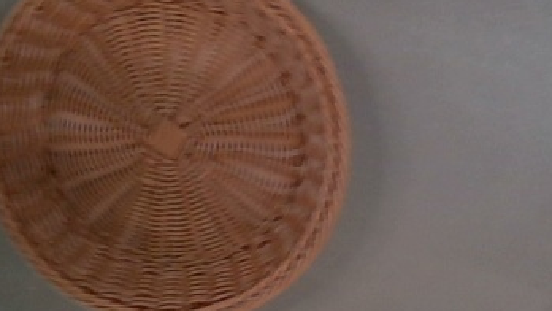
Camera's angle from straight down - 12 deg
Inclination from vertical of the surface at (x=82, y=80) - 85 deg
